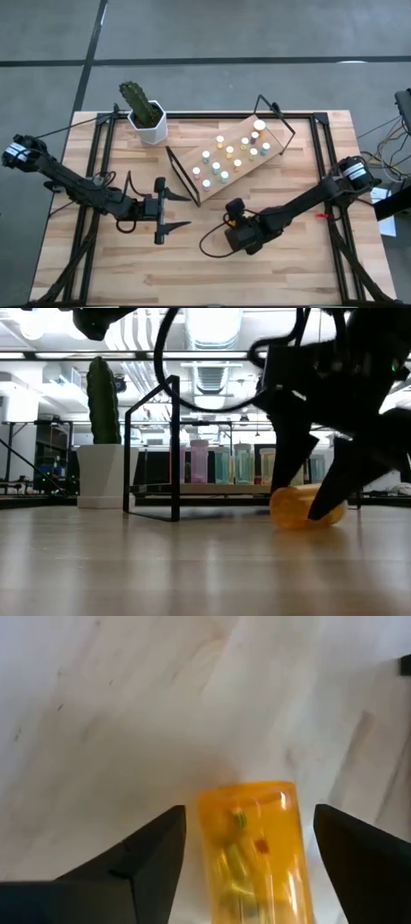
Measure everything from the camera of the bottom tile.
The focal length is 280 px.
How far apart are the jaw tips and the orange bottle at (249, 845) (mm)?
11 mm, roughly.
